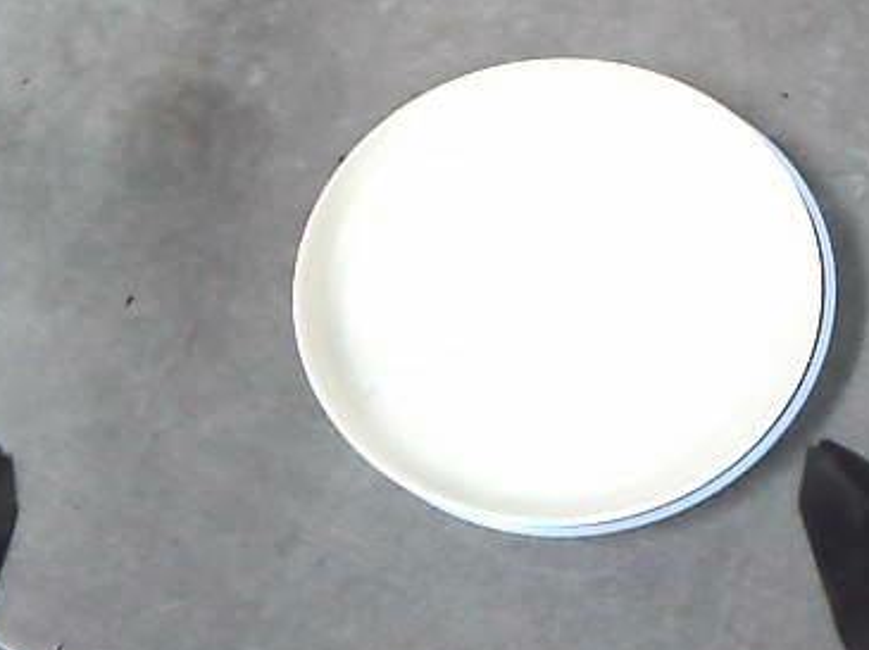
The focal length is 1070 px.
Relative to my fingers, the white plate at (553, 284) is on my right.
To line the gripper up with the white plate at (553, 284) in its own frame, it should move 0.06 meters right and 0.11 meters down.
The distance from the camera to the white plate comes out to 0.44 meters.
